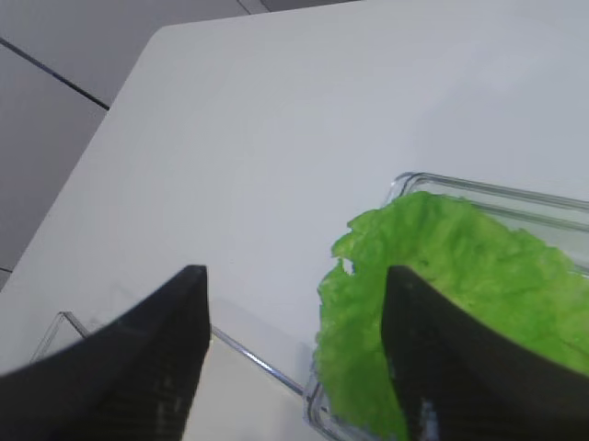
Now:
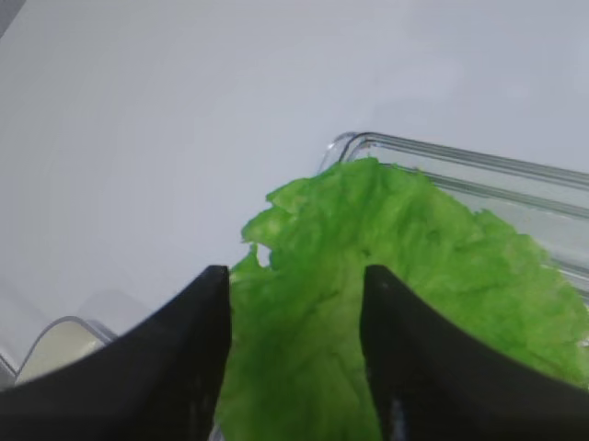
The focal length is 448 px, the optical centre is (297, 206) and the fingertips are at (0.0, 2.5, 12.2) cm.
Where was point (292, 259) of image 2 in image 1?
[363, 266]
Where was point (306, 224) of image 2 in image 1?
[371, 241]
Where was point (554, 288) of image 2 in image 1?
[579, 290]
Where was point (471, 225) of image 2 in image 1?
[510, 241]
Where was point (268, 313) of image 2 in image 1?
[350, 306]
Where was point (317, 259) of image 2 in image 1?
[382, 266]
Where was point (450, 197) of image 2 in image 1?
[491, 219]
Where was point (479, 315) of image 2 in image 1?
[519, 311]
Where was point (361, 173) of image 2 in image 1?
[413, 202]
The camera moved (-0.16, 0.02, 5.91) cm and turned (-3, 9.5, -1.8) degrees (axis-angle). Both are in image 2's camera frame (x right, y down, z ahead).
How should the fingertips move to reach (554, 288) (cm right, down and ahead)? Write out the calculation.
Same point in image 1: (579, 290)
Lens distortion: small
Without the rotation = (579, 290) rotated by (3, -9.5, 1.8) degrees = (480, 267)
Shift in x = 480 - 554 = -74 px
Pixels from centre = 480 - 297 = 183 px
Depth = (focal length * move right - pixels from centre * move ahead) / shift = (448 * (-0.16) - 183 * 5.91) / (-74) = (-71.68 - 1081.53) / (-74) = -1153.21 / (-74) = 15.6 cm
Right of the camera = (x - centre x) * depth / focal length = (554 - 297) * 15.6 / 448 = 8.9 cm
Down from the camera = (y - centre y) * depth / focal length = (288 - 206) * 15.6 / 448 = 2.9 cm
From the fingertips = (right, down, depth) - fingertips = (8.9, 2.9, 15.6) - (0.0, 2.5, 12.2) = (8.9, 0.4, 3.4) cm
Would closing now pinch that exact spot? no
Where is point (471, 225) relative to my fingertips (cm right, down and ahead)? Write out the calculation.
Same point in image 1: (510, 241)
Lens distortion: small
Without the rotation = (510, 241) rotated by (3, -9.5, 1.8) degrees = (424, 221)
Shift in x = 424 - 471 = -47 px
Pixels from centre = 424 - 297 = 127 px
Depth = (focal length * move right - pixels from centre * move ahead) / shift = (448 * (-0.16) - 127 * 5.91) / (-47) = (-71.68 - 750.57) / (-47) = -822.25 / (-47) = 17.5 cm
Right of the camera = (x - centre x) * depth / focal length = (471 - 297) * 17.5 / 448 = 6.8 cm
Down from the camera = (y - centre y) * depth / focal length = (225 - 206) * 17.5 / 448 = 0.7 cm
From the fingertips = (right, down, depth) - fingertips = (6.8, 0.7, 17.5) - (0.0, 2.5, 12.2) = (6.8, -1.8, 5.3) cm
Would closing now pinch that exact spot? no
